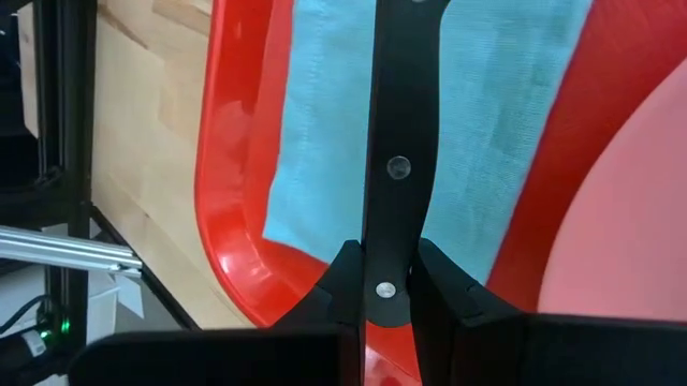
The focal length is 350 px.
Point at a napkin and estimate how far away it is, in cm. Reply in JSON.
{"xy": [322, 128], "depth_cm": 16.3}
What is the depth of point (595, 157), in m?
0.110
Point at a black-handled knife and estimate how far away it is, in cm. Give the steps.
Location: (398, 128)
Edges: (367, 159), (435, 164)
Apparent size = sqrt((435 - 367)^2 + (164 - 159)^2) = 68 px
True size ≈ 1.7 cm
Distance from the camera = focal length * true size / apparent size = 350 * 1.7 / 68 = 8.8 cm
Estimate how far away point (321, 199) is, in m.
0.170
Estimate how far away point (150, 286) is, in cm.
31.4
